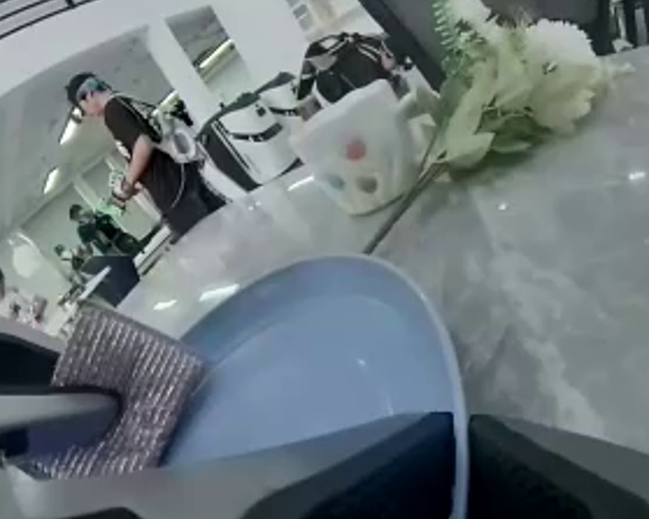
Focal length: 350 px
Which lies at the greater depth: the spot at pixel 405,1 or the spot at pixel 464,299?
the spot at pixel 405,1
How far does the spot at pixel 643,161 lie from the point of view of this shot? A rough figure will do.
14 centimetres
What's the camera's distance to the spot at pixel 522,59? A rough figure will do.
21 centimetres
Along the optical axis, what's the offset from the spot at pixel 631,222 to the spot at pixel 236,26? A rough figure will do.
372 centimetres
